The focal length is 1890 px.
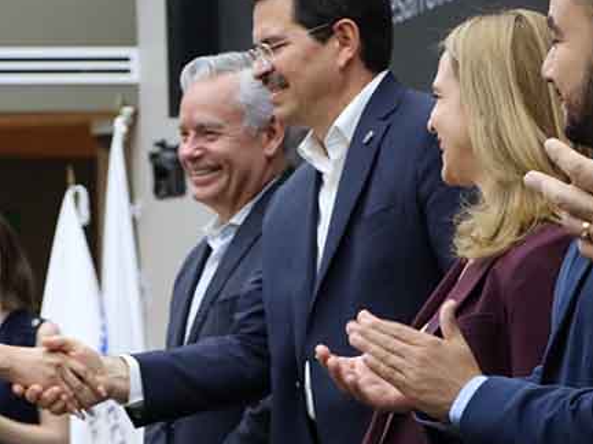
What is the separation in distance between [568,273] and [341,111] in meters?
1.21

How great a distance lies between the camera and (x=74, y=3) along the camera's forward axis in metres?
9.02

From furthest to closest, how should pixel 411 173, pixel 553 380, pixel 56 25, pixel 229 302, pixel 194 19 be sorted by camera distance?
pixel 56 25 → pixel 194 19 → pixel 229 302 → pixel 411 173 → pixel 553 380

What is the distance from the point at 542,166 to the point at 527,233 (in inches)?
4.2

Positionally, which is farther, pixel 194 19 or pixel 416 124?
pixel 194 19

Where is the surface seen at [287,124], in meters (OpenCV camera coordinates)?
(-0.02, -0.19, 3.66)

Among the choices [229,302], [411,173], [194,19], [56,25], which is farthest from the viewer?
[56,25]

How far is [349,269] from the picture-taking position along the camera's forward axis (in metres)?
3.20

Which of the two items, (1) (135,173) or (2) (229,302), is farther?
(1) (135,173)

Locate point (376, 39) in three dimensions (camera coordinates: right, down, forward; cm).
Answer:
(15, -34, 353)

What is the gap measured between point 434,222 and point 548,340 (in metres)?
0.68

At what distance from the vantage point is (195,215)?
809 centimetres

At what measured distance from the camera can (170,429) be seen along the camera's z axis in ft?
13.2

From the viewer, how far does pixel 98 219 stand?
37.0 feet

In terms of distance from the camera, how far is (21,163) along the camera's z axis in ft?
37.6

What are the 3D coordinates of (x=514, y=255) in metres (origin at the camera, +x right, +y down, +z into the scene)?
(0.30, 0.05, 2.67)

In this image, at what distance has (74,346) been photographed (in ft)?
12.3

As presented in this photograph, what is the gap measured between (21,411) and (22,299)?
17.7 inches

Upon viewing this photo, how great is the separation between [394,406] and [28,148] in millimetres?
8612

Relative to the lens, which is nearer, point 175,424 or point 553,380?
point 553,380

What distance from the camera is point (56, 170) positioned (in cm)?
1151

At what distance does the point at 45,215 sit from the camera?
37.5ft

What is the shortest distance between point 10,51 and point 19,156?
259cm
